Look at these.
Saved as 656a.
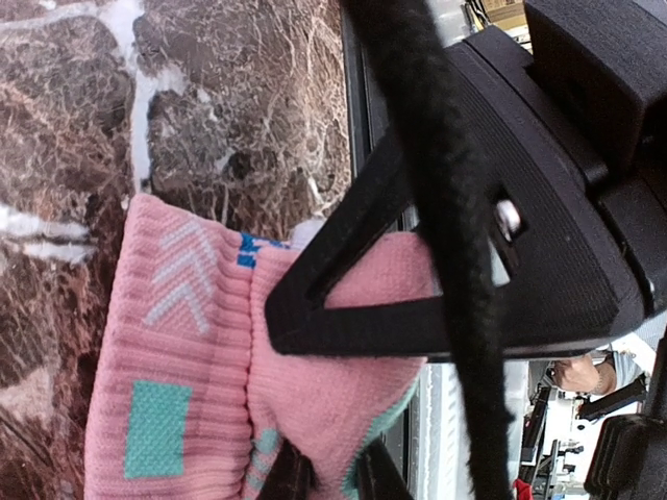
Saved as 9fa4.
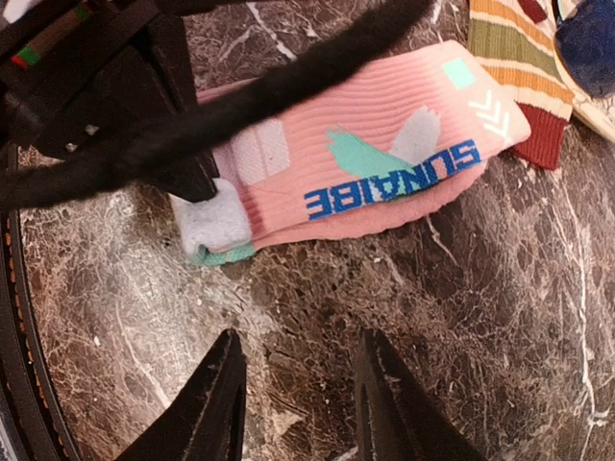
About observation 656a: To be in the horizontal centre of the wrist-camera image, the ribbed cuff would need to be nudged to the right.
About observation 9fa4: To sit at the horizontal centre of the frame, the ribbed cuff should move left.
